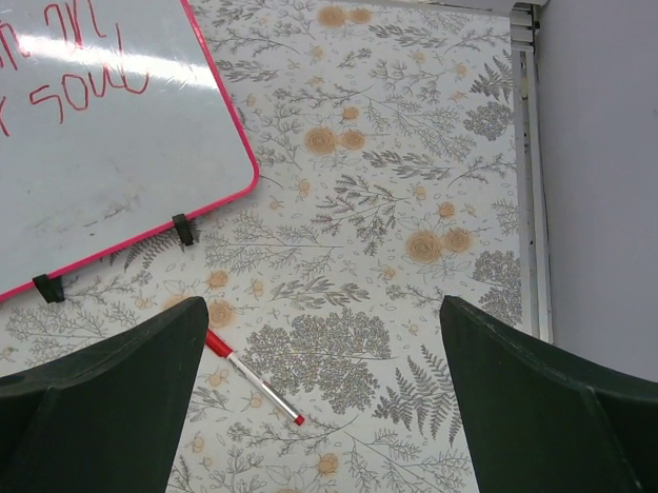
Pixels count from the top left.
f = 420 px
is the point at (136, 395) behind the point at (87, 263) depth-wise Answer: No
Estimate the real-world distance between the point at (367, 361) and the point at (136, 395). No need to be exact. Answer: Approximately 36cm
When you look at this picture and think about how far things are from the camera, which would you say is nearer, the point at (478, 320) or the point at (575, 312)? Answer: The point at (478, 320)
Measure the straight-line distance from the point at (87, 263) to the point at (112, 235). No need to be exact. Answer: Approximately 6cm
